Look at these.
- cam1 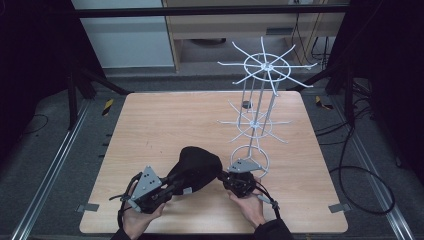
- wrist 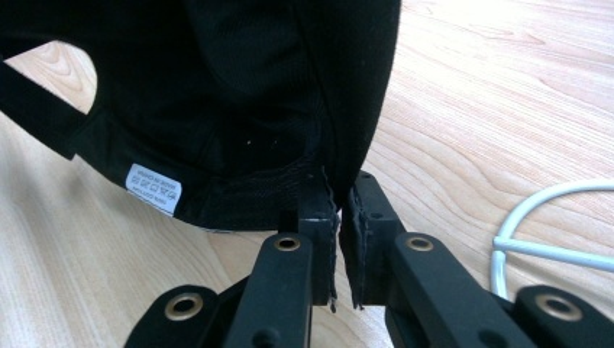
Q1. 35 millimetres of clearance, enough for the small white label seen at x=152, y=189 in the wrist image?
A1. Yes

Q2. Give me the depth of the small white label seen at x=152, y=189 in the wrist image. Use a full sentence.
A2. The depth of the small white label seen at x=152, y=189 in the wrist image is 166 millimetres.

